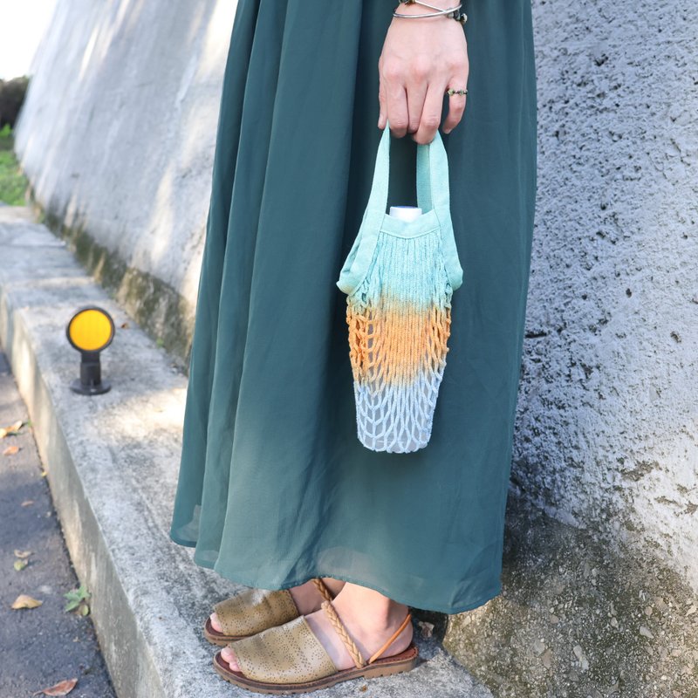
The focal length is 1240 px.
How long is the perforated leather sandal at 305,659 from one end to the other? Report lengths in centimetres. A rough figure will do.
roughly 24 centimetres
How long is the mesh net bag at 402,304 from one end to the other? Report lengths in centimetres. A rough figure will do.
roughly 31 centimetres
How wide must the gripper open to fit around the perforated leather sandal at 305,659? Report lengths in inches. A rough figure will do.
roughly 3 inches
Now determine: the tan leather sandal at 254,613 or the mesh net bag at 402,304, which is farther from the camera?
the tan leather sandal
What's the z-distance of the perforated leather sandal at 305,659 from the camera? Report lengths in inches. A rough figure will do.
roughly 56 inches
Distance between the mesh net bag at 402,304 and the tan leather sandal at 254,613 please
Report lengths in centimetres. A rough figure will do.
roughly 48 centimetres
